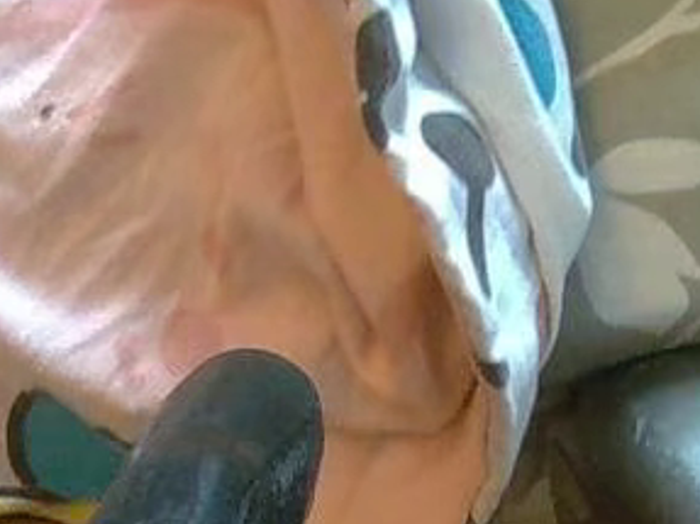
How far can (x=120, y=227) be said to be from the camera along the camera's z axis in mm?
247

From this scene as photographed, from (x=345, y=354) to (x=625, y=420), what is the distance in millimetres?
88

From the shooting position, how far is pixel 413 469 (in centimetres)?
22.7

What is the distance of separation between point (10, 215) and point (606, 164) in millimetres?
147

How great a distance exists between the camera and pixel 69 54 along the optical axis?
252 millimetres

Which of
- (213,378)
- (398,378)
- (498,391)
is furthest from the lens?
(398,378)

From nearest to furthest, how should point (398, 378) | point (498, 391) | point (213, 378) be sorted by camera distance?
point (213, 378)
point (498, 391)
point (398, 378)

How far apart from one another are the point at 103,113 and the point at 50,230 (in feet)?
0.102

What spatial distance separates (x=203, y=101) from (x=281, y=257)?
4.0 cm

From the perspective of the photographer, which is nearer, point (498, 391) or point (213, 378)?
point (213, 378)

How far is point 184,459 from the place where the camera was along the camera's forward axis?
0.077m

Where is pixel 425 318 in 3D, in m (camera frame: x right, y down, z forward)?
(0.016, 0.012, 0.210)

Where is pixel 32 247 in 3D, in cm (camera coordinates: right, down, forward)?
(-7.7, -0.3, 25.1)

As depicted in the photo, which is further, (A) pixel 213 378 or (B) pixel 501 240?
(B) pixel 501 240

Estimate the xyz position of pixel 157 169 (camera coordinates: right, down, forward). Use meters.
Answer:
(-0.045, -0.021, 0.243)

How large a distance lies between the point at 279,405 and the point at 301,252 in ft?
0.449

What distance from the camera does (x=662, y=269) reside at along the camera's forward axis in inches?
9.93

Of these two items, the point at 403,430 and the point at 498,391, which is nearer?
the point at 498,391

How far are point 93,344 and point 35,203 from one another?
1.45 inches

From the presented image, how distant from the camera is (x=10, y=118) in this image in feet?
0.834

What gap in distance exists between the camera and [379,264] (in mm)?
213

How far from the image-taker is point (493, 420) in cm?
19.4

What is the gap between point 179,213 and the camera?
0.794ft
